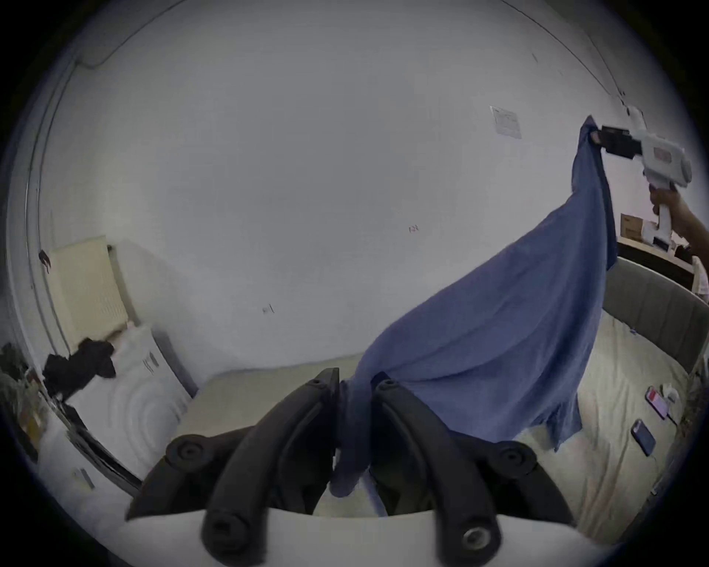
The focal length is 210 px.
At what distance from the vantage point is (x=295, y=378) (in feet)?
2.521

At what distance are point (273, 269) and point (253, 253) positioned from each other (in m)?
0.097

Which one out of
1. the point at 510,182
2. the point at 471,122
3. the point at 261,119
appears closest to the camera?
the point at 261,119

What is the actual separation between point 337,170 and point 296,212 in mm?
212

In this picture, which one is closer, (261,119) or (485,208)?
(261,119)

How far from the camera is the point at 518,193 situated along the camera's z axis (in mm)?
794

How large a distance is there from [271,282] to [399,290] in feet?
1.690

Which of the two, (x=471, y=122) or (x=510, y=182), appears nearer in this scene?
(x=471, y=122)

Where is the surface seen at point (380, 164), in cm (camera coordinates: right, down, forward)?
(9.7, -44.3, 69.6)

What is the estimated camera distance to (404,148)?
2.248ft

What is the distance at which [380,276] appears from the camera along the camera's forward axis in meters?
0.821

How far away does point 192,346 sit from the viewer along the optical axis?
2.640 ft

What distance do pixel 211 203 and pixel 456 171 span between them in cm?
99.2

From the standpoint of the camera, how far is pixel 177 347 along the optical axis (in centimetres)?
79.4

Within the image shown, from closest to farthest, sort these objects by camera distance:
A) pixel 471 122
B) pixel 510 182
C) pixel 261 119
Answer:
1. pixel 261 119
2. pixel 471 122
3. pixel 510 182

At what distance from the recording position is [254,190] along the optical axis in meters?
0.664

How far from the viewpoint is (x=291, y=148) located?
0.636 meters

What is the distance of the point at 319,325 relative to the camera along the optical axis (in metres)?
0.848

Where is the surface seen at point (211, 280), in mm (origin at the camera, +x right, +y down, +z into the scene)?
(-587, -11, 736)

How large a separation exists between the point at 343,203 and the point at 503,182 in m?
0.782

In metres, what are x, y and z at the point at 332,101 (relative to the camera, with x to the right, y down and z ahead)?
(-0.084, -0.686, 0.593)

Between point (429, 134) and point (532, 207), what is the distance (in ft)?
2.338
